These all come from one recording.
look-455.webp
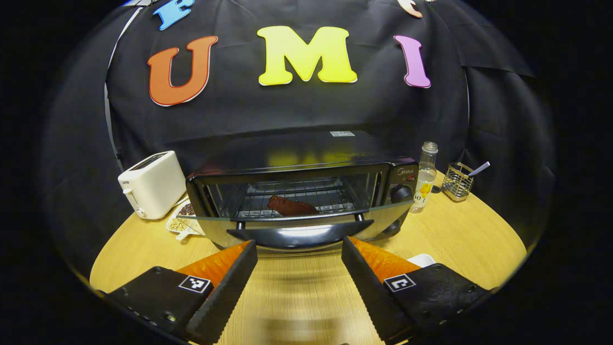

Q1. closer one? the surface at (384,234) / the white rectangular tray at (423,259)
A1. the white rectangular tray at (423,259)

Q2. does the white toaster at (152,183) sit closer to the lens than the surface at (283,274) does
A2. no

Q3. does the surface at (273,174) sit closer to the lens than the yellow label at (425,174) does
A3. yes

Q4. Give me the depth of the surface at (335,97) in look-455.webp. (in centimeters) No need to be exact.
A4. 54 cm

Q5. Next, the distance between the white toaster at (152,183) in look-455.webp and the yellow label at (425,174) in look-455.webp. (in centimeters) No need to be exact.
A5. 68 cm

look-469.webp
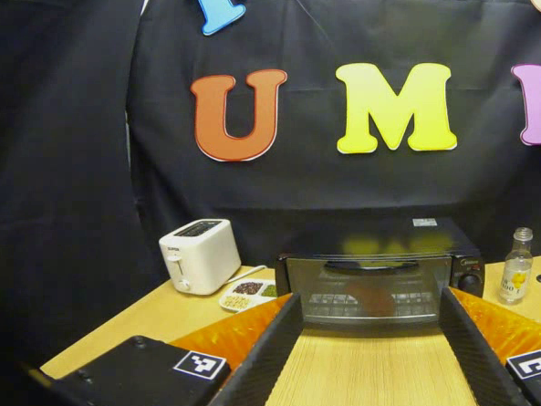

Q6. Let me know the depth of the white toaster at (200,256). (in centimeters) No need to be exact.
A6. 67 cm

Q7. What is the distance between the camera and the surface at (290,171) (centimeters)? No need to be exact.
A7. 85 cm

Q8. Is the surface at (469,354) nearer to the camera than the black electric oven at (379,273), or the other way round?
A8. the surface at (469,354)

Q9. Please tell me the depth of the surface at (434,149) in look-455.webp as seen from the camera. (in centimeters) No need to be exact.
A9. 31 cm

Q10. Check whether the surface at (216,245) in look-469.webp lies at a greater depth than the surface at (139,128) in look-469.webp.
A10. no

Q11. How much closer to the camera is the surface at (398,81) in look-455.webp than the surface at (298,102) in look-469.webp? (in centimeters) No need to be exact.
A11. 27 cm

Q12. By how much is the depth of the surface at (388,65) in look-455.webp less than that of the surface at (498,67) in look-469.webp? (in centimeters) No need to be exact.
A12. 8 cm

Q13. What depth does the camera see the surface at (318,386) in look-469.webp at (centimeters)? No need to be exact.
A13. 38 cm

